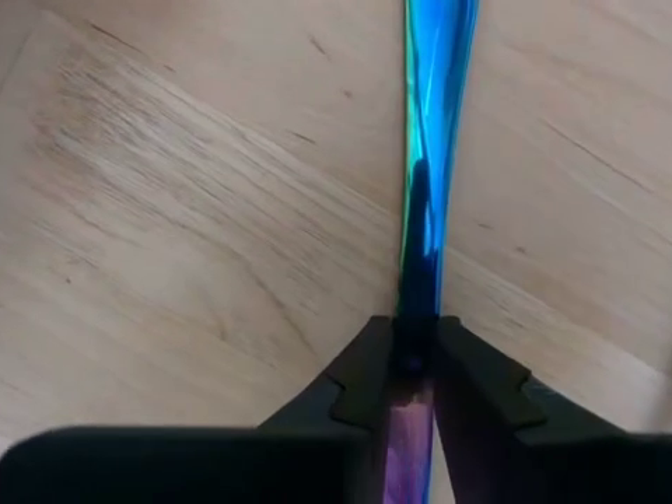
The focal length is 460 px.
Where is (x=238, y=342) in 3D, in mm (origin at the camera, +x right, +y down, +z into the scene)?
(-22, 21, 106)

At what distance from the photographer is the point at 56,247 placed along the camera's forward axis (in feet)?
0.343

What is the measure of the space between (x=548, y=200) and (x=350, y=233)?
46mm

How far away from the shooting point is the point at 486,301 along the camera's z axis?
0.104 metres

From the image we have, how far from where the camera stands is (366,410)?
0.062 metres

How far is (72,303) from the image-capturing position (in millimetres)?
106

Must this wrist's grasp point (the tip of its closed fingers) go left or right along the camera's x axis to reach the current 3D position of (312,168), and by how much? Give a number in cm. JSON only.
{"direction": "left", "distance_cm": 2.3}

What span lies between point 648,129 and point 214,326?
11.0 cm

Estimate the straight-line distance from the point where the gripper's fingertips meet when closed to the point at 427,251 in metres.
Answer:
0.021

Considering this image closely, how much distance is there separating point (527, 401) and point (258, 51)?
8.7 centimetres

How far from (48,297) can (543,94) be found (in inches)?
4.76

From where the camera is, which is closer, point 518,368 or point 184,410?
point 518,368

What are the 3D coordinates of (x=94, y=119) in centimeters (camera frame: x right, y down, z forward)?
(-5.2, -2.9, 10.2)

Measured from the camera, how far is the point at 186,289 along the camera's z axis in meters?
0.105

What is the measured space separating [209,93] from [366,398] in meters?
0.073

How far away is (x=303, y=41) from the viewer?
99mm

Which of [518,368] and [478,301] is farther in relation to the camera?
[478,301]

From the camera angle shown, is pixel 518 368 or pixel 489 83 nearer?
pixel 518 368

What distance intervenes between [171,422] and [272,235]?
0.164 feet

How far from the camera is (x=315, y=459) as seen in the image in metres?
0.035

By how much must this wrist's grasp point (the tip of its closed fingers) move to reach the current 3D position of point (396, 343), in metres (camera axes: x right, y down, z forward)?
(-0.004, 0.002, -0.006)

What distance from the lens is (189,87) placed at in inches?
3.96

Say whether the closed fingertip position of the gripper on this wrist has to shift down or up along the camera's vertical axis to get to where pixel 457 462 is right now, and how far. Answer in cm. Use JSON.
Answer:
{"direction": "down", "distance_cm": 2.0}

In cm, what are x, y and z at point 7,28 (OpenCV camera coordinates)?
(-6.9, -4.7, 10.0)

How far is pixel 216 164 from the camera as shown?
102 mm
